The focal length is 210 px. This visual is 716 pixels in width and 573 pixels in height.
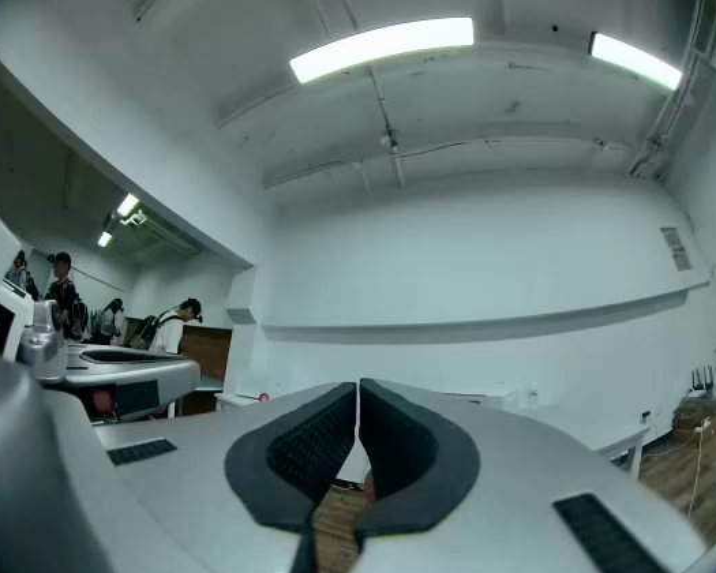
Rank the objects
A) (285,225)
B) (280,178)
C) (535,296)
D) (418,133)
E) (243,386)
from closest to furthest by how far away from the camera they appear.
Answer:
1. (535,296)
2. (243,386)
3. (418,133)
4. (280,178)
5. (285,225)

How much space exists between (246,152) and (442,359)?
121.27 inches

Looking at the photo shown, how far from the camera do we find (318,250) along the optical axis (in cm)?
225.4

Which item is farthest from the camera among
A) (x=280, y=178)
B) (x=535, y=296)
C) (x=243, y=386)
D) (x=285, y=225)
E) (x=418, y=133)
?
(x=285, y=225)

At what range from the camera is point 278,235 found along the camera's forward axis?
2.594m

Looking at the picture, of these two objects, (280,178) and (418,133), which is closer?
(418,133)

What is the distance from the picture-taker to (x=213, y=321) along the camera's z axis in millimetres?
2502

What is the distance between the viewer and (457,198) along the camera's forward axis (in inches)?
75.22

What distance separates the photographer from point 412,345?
1.718m

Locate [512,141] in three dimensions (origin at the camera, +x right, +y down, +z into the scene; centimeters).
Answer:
(149.8, -140.2, 145.6)

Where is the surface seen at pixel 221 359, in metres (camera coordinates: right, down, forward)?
(-1.826, 0.989, 2.409)

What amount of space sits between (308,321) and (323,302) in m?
0.239

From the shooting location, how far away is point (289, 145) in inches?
79.31

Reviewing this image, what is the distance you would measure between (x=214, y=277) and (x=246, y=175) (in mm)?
1654

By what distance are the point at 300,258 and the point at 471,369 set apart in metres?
2.028

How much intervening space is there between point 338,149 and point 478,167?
1.572m

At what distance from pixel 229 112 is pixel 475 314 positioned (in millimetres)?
3079

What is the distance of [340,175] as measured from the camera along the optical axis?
219.5 centimetres

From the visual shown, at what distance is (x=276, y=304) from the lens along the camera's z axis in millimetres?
2182

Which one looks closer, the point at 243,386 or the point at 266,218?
the point at 243,386

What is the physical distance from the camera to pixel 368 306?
1824 mm

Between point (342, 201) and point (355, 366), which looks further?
point (342, 201)

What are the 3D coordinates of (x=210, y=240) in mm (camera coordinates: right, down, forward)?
(-1479, -449, 1789)
